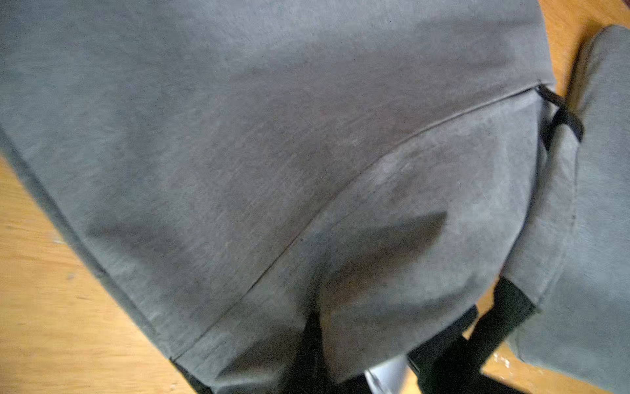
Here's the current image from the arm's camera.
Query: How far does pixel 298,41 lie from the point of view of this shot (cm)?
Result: 11.9
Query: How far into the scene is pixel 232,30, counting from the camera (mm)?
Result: 114
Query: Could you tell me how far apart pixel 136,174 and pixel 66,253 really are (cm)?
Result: 8.0
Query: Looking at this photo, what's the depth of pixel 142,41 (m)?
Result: 0.108
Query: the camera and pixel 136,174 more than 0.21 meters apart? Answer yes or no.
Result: No
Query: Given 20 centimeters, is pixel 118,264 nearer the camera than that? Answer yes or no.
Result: Yes
